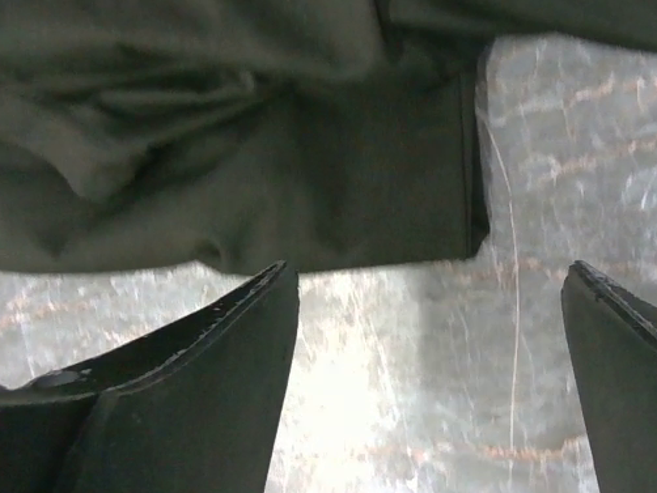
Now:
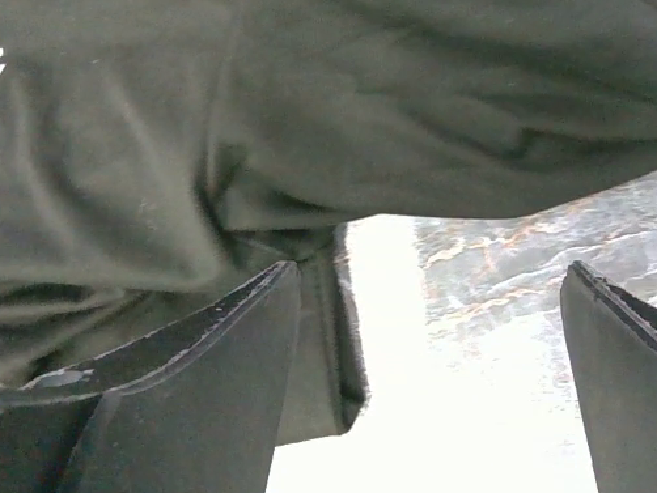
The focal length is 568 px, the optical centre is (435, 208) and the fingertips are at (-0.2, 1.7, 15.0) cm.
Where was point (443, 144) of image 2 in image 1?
out of view
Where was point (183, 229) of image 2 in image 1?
[339, 16]
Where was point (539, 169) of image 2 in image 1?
out of view
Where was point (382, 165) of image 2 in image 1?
out of view
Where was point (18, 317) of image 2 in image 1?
[138, 103]
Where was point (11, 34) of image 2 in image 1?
out of view
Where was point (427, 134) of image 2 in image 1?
out of view
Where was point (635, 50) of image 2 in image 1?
out of view
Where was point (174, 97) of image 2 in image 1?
out of view
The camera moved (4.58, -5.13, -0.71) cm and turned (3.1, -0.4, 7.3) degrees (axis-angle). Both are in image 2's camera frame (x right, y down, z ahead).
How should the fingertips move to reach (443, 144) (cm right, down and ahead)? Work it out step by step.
In image 1: out of view, so can't triangulate
Depth ~ 18.0 cm
Right of the camera = (x - centre x) * depth / focal length = (443 - 435) * 18.0 / 568 = 0.3 cm
Down from the camera = (y - centre y) * depth / focal length = (144 - 208) * 18.0 / 568 = -2.0 cm
From the fingertips = (right, down, depth) - fingertips = (0.3, -2.0, 18.0) - (-0.2, 1.7, 15.0) = (0.5, -3.7, 3.0) cm
Between the fingers? no
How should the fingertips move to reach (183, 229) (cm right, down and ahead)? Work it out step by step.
In image 1: (339, 16)
Lens distortion: small
With the camera's turn undone = (339, 16) rotated by (-3.1, 0.4, -7.3) degrees = (323, 63)
Shift in y = 63 - 229 = -166 px
Pixels from centre = 63 - 208 = -145 px
Depth = (focal length * move down - pixels from centre * move ahead) / shift = (568 * (-5.13) - (-145) * (-0.71)) / (-166) = (-2913.84 - 102.95) / (-166) = -3016.79 / (-166) = 18.2 cm
Right of the camera = (x - centre x) * depth / focal length = (183 - 435) * 18.2 / 568 = -8.1 cm
Down from the camera = (y - centre y) * depth / focal length = (229 - 208) * 18.2 / 568 = 0.7 cm
From the fingertips = (right, down, depth) - fingertips = (-8.1, 0.7, 18.2) - (-0.2, 1.7, 15.0) = (-7.9, -1.0, 3.2) cm
Between the fingers? no
